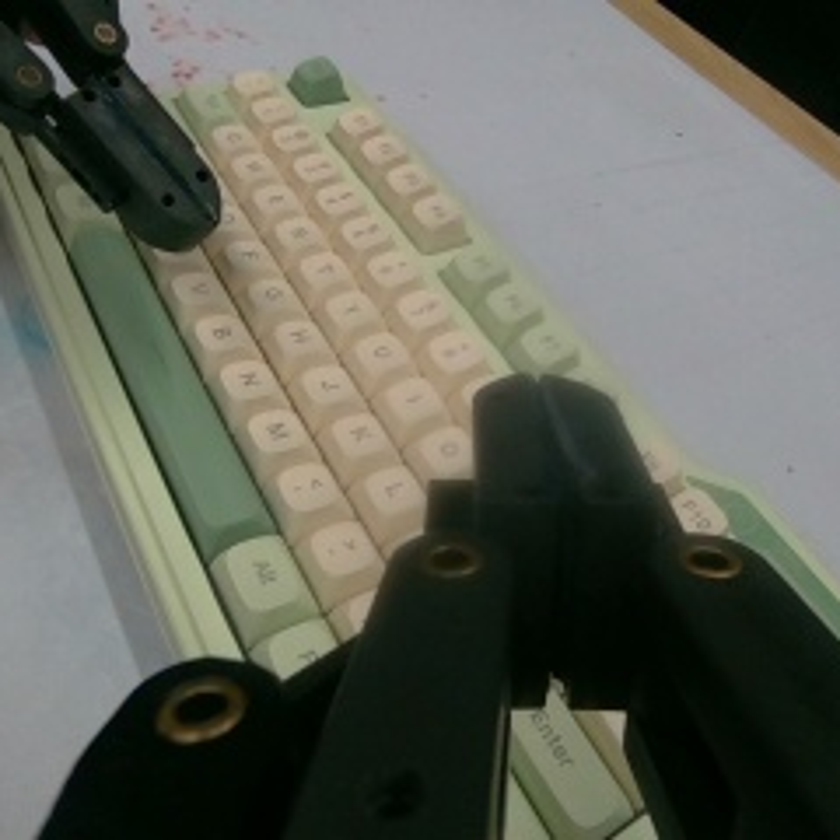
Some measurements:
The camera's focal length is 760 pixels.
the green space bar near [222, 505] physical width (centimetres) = 1.6
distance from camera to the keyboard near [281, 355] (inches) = 8.3
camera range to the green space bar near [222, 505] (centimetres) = 17.9
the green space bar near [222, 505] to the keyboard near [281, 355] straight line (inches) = 2.0
